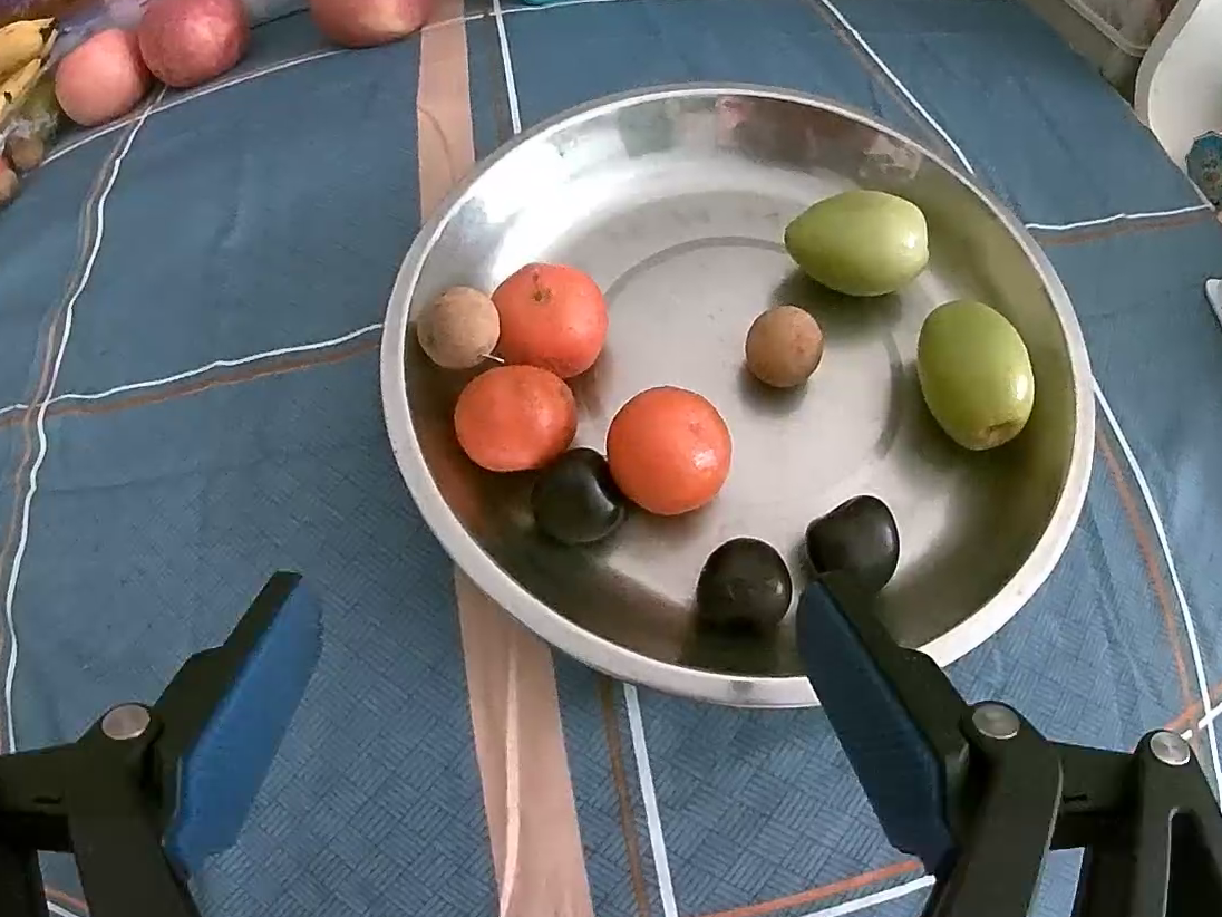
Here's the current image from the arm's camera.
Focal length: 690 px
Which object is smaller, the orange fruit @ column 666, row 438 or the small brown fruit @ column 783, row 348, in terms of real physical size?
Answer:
the small brown fruit
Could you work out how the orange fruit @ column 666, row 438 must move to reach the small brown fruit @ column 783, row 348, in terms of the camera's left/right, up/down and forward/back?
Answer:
right by 0.041 m, up by 0.026 m, forward by 0.023 m
